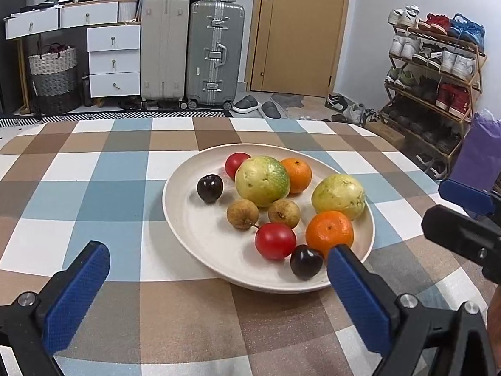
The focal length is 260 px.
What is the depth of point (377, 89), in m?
1.80
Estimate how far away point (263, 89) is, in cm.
228.2
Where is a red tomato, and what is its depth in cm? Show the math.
Location: (275, 240)
Opposite edges: (254, 241), (296, 241)
Size in the image = 296 − 254 = 42 px
True size ≈ 3.1 cm
Distance from the camera = focal length × true size / size in the image = 260 × 3.1 / 42 = 19.2 cm
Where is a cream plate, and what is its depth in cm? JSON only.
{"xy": [200, 227], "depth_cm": 22.2}
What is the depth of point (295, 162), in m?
0.27
